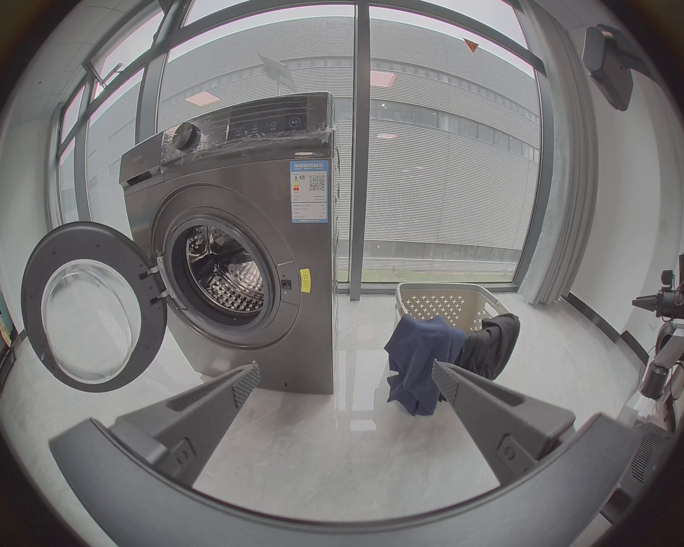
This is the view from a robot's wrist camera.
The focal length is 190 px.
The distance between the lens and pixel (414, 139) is 88.9 cm.
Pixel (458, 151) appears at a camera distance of 90.5 cm.
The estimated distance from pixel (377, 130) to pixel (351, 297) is 100.3 cm.
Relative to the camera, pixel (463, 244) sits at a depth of 117.3 cm.
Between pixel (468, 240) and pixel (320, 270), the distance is 125.2 cm.
